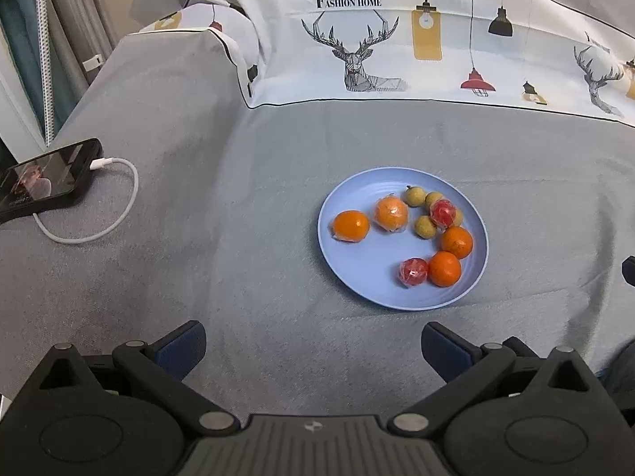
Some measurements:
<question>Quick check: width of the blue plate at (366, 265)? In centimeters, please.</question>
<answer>19.9 cm wide.</answer>
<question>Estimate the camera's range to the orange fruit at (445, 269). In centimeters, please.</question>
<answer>Around 33.0 cm.</answer>
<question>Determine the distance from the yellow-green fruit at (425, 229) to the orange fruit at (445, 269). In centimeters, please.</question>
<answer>Around 6.0 cm.</answer>
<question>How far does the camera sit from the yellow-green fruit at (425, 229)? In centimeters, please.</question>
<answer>I'd estimate 36.9 cm.</answer>
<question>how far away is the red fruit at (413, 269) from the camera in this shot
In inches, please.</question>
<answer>Its depth is about 13.0 in.</answer>
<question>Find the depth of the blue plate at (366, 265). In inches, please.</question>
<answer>About 14.3 in.</answer>
